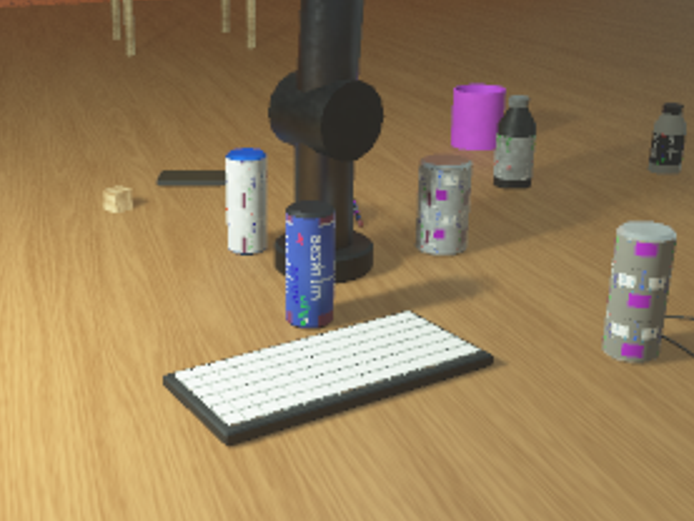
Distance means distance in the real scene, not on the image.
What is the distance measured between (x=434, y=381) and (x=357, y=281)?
27.0cm

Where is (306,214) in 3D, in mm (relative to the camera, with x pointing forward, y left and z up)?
(1009, 42, 48)

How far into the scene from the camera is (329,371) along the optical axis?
36.62 inches

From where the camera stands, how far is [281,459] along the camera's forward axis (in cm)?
81.3

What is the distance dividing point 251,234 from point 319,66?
0.254 metres

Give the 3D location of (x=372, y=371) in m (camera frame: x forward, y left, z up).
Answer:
(0.936, -0.023, -0.107)

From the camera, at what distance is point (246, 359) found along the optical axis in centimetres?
95.2

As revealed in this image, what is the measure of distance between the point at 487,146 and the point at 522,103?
0.877 ft

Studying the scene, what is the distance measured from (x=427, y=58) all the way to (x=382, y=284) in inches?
66.90

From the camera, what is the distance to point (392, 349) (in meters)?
0.979

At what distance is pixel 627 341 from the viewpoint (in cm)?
99.5

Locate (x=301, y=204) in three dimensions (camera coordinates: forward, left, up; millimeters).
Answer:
(1038, 49, 60)

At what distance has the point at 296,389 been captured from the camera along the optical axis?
0.893 meters

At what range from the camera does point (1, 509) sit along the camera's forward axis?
2.379 ft

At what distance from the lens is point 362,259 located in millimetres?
1189

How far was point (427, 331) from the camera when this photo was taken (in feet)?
3.353
